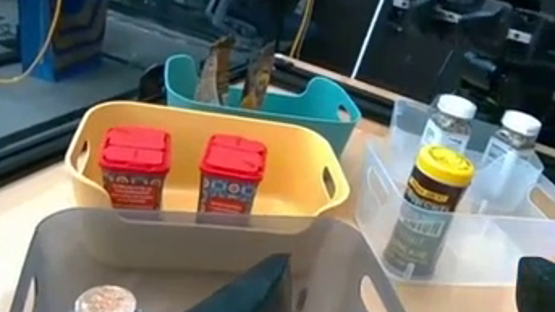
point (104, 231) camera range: 34.1cm
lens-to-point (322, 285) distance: 38.6cm
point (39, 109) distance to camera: 266.7cm
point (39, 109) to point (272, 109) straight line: 228.7cm
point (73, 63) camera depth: 317.0cm
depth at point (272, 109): 67.5cm
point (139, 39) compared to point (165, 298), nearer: point (165, 298)
